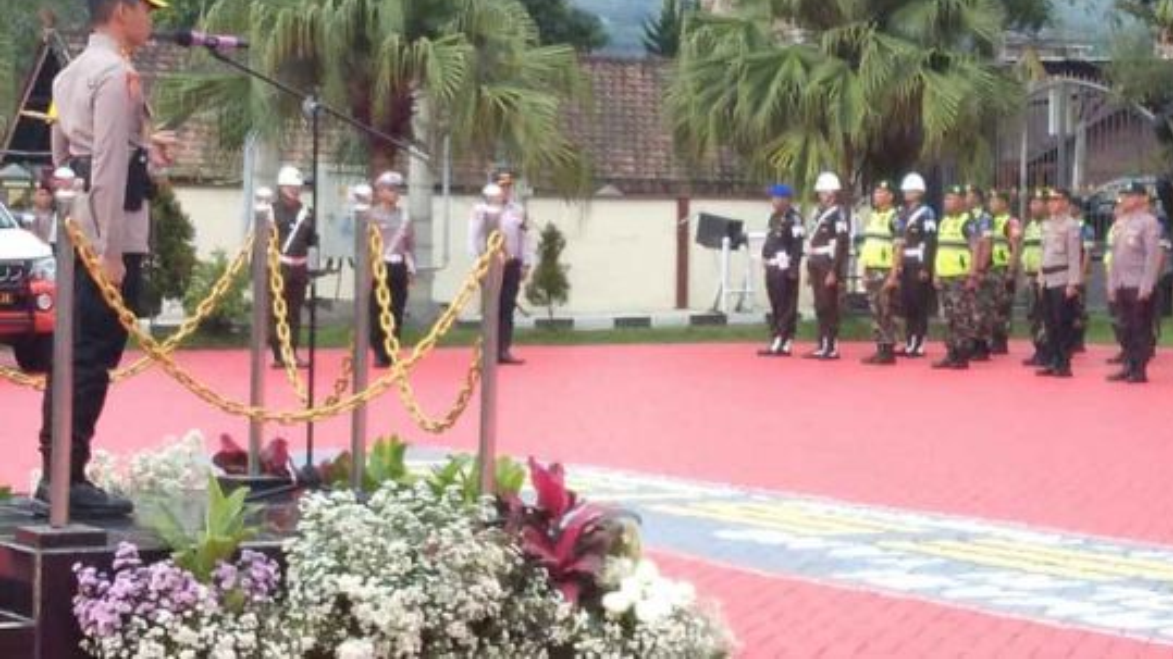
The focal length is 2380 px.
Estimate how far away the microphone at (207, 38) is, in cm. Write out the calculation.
Opposite edges: (154, 35), (248, 44)
Physical size parallel to the image plane ≈ 33.8 cm
Size in the image = √((248 - 154)² + (44 - 35)²) = 94 px
Depth = focal length × physical size / size in the image = 2380 × 33.8 / 94 = 855.8 cm
